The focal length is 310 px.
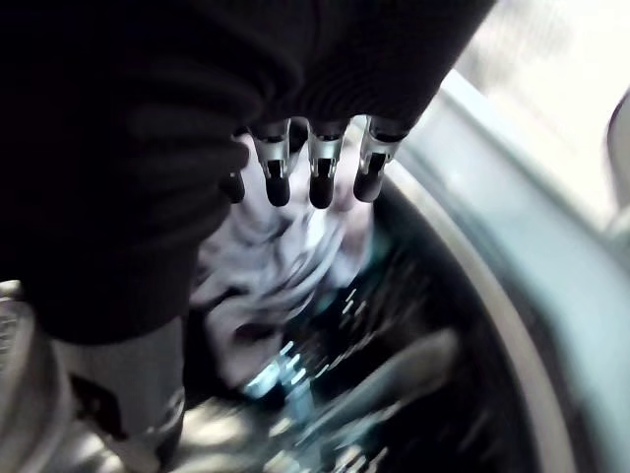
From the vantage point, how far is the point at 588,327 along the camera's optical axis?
4.90 inches

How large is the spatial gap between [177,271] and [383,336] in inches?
3.93

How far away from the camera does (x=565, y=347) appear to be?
124mm

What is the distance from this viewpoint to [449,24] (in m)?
0.06

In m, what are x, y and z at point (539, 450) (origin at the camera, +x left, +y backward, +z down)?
(-0.091, -0.117, 0.075)

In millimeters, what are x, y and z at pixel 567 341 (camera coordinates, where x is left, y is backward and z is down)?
(-107, -125, 36)

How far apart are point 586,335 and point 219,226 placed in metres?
0.15

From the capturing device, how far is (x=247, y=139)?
139 mm

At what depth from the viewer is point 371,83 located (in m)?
0.08

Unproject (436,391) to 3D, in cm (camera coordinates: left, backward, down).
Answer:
(-5.7, -13.1, 5.9)

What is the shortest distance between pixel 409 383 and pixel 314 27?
131 mm

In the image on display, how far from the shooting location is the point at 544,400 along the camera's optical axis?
11.9 centimetres

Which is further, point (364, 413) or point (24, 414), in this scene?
point (364, 413)

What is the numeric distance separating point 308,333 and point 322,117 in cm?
9.0

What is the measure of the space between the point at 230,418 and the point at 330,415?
0.04 m

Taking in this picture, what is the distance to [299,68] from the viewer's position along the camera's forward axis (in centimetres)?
6.3

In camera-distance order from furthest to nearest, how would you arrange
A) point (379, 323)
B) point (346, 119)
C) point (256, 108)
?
point (379, 323) → point (346, 119) → point (256, 108)

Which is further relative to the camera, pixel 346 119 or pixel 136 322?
pixel 346 119

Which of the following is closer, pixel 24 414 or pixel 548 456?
pixel 24 414

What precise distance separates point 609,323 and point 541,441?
0.05 m

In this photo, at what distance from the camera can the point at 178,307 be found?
0.239ft

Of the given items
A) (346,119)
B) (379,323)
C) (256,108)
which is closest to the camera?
(256,108)

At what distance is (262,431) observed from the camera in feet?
0.42
